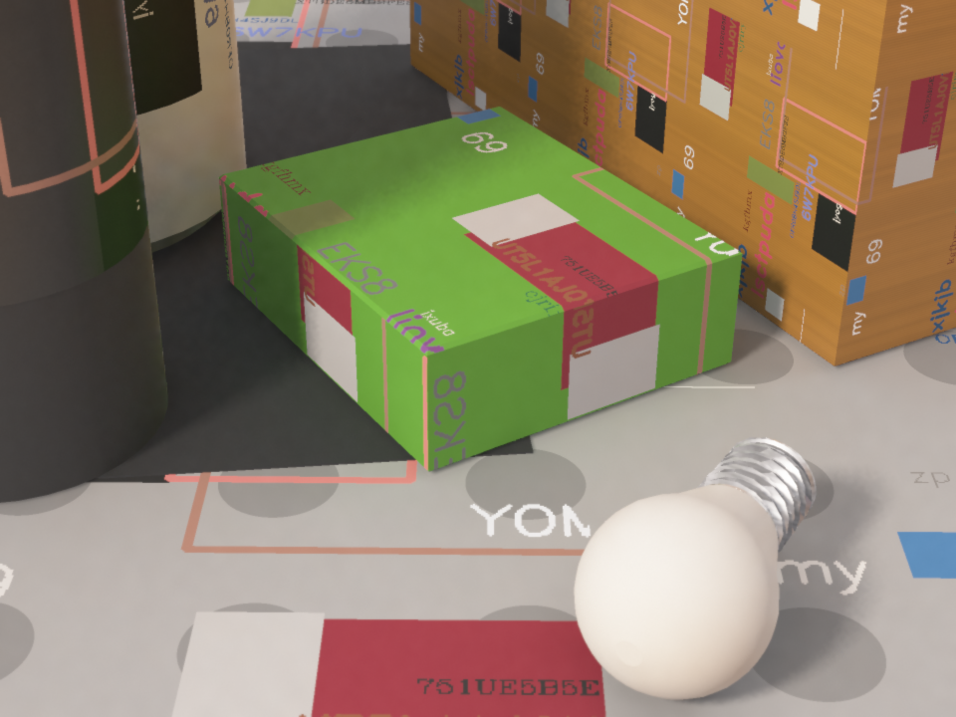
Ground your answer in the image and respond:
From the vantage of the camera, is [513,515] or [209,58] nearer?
[513,515]

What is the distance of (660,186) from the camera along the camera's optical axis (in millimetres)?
370

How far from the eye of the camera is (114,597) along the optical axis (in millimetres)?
268

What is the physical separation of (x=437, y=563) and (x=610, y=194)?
100mm

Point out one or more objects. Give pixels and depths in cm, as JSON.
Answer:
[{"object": "box", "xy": [477, 280], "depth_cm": 30.6}]

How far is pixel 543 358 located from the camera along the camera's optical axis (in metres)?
0.300

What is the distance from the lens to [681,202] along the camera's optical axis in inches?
14.32

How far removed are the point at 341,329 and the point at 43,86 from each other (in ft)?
0.264

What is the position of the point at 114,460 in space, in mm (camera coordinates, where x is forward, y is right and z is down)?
(298, -68, 19)

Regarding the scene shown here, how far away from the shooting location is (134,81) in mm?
343

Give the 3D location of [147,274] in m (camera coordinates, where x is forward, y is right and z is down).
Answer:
(0.296, -0.061, -0.016)

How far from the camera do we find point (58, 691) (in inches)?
9.79

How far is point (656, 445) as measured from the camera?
0.307 metres

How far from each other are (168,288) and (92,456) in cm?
7.2

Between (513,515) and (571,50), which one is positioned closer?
(513,515)

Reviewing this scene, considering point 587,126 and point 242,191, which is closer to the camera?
point 242,191

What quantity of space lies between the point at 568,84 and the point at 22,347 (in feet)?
0.557

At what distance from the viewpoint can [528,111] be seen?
41.6 cm
